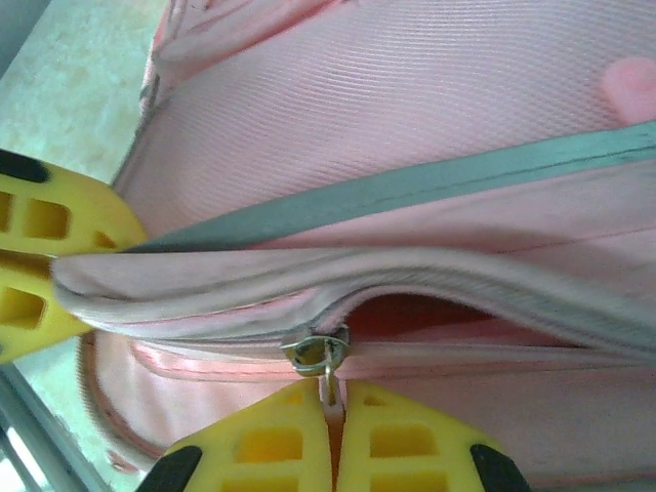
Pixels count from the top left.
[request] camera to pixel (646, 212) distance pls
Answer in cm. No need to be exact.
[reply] 9 cm
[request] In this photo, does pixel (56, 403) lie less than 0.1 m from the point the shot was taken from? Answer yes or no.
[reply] no
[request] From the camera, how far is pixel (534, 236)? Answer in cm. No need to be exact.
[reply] 9 cm
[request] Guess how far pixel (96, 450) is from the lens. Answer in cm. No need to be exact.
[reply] 29 cm
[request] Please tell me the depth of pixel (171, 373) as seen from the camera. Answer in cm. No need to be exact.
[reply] 12 cm
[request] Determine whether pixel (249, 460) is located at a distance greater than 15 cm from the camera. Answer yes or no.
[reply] no
